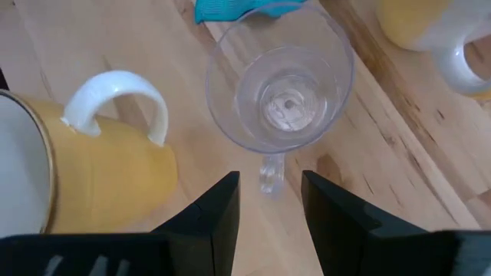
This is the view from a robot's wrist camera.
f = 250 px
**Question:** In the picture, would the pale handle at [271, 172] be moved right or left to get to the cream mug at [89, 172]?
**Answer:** Left.

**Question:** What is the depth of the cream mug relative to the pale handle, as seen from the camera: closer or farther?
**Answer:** Closer.

